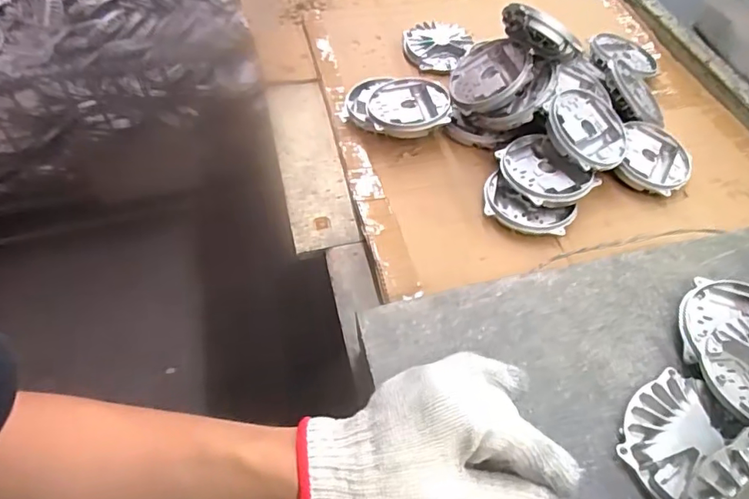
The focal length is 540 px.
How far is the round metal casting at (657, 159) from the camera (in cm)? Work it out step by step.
Endpoints: (624, 154), (692, 169)
True span ≈ 9.1 cm
Span in pixels = √((692 − 624)² + (169 − 154)²) = 70 px
Depth = focal length × true span ÷ span in pixels = 540 × 9.1 ÷ 70 = 70.2 cm
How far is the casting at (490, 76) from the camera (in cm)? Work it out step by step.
Endpoints: (450, 76), (530, 76)
True span ≈ 10.2 cm
Span in pixels = 530 − 450 = 80 px
Depth = focal length × true span ÷ span in pixels = 540 × 10.2 ÷ 80 = 68.8 cm
